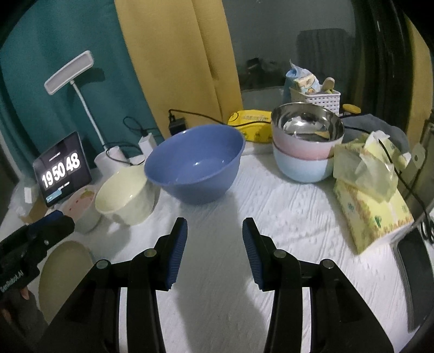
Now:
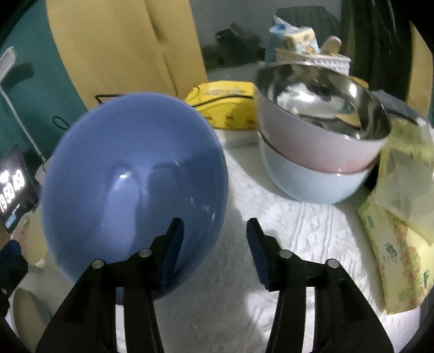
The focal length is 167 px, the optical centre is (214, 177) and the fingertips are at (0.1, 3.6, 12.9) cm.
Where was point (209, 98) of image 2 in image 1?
[245, 121]
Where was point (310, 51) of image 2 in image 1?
[311, 91]
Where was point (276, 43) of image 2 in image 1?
[290, 84]
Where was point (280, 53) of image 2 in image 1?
[292, 91]
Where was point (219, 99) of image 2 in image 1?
[251, 123]
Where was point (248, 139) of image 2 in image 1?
[267, 148]
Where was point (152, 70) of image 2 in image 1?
[206, 95]
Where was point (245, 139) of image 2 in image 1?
[266, 148]
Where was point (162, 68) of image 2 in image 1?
[213, 95]
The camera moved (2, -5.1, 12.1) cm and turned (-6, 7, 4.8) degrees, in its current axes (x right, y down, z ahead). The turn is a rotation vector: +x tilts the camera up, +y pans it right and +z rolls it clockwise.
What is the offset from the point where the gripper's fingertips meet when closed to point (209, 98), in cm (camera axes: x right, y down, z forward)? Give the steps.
In image 1: (245, 121)
Lens distortion: too large to triangulate
Depth by eye ≈ 20.7 cm
Right of the camera ≈ -0.7 cm
Down from the camera ≈ -10.7 cm
Offset = (right, down, depth) - fingertips = (-0.7, -10.7, 20.7) - (0.1, 3.6, 12.9) = (-0.8, -14.3, 7.8) cm
Between the fingers? no
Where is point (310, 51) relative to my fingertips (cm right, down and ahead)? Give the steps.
In image 1: (311, 91)
Lens distortion: too large to triangulate
Depth by eye ≈ 14.9 cm
Right of the camera ≈ 13.0 cm
Down from the camera ≈ -16.9 cm
Offset = (right, down, depth) - fingertips = (13.0, -16.9, 14.9) - (0.1, 3.6, 12.9) = (12.9, -20.5, 2.0) cm
Between the fingers? no
